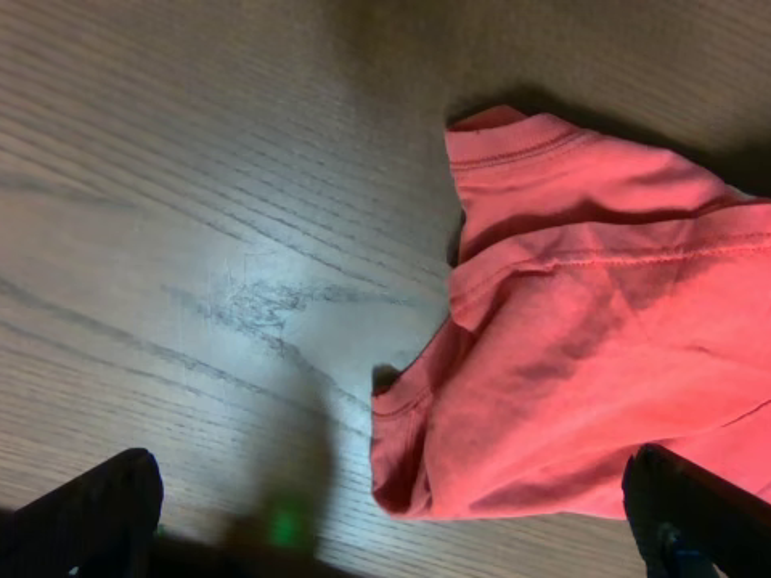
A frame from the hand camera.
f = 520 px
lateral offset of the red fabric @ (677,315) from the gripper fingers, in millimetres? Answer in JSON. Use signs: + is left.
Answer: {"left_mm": -134}
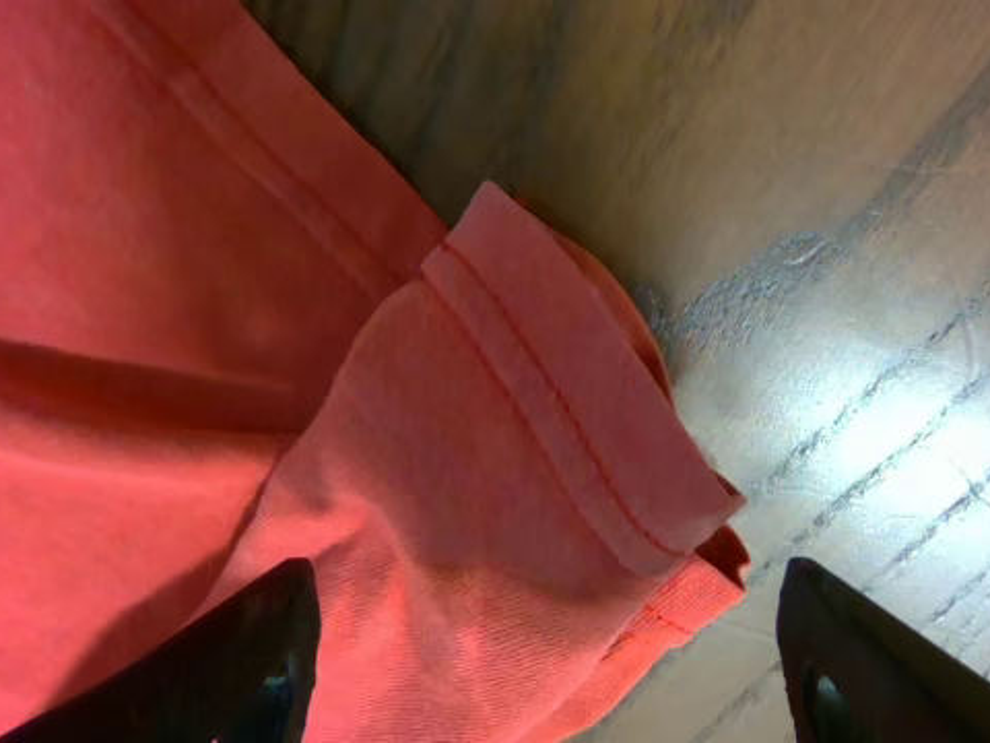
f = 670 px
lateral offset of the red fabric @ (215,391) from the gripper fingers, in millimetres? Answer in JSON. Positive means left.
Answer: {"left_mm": 62}
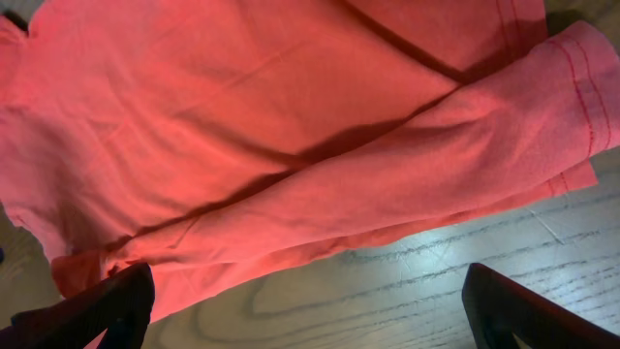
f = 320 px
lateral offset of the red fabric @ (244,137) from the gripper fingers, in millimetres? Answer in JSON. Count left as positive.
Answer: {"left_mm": 53}
